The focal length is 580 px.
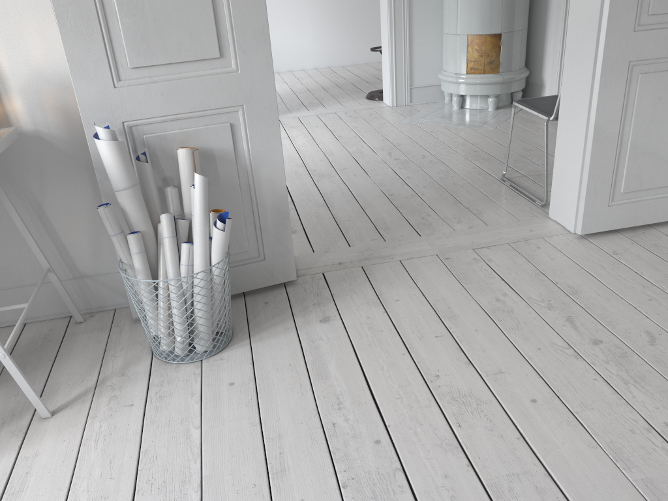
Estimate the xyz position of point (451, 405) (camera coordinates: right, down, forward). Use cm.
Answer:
(35, 47, 172)

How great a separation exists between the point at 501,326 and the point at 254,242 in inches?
39.1

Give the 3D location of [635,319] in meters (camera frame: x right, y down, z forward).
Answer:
(1.07, 0.25, 2.05)

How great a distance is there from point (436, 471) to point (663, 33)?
1.94 meters

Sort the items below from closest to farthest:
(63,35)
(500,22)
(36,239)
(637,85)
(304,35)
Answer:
(63,35) < (36,239) < (637,85) < (500,22) < (304,35)

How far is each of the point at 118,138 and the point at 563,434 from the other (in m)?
1.67

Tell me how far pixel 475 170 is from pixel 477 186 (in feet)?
0.94

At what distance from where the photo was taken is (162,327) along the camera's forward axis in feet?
6.29

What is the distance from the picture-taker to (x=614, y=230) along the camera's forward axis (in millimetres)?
2700

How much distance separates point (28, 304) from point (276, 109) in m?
1.09

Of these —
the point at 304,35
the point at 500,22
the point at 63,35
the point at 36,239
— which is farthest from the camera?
the point at 304,35

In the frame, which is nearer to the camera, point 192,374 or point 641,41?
point 192,374

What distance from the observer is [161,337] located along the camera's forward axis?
1.95m

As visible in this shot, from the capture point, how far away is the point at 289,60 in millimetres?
7716

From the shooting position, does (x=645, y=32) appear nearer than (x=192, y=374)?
No

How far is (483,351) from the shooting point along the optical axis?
1.94 metres

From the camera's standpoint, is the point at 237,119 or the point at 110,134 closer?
the point at 110,134

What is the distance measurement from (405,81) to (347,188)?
225 cm

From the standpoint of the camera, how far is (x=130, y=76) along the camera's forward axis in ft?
6.29

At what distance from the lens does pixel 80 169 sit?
2125mm

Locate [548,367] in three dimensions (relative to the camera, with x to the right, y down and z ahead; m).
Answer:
(0.68, 0.38, 1.84)

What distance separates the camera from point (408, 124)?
4763mm

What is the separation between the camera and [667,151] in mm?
2537
